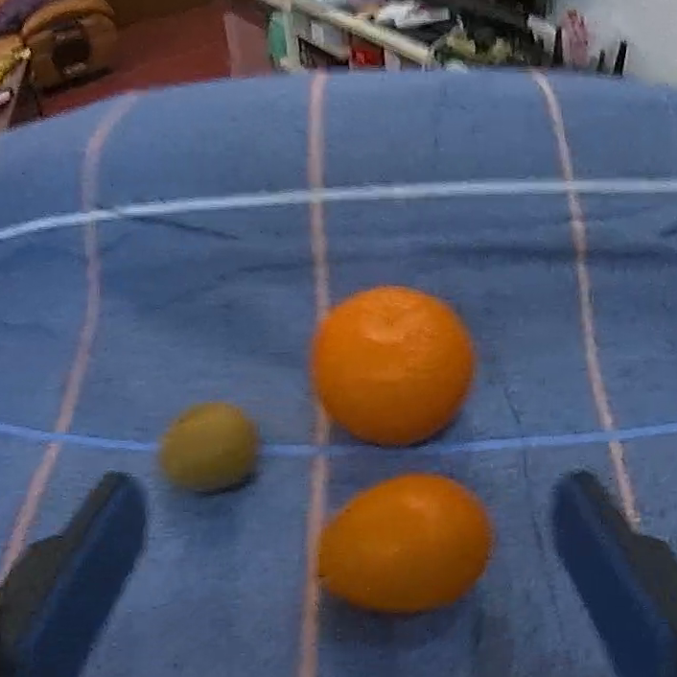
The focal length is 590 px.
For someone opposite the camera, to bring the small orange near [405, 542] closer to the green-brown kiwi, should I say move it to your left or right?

right

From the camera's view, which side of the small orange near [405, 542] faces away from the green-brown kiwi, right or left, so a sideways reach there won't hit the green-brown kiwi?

right

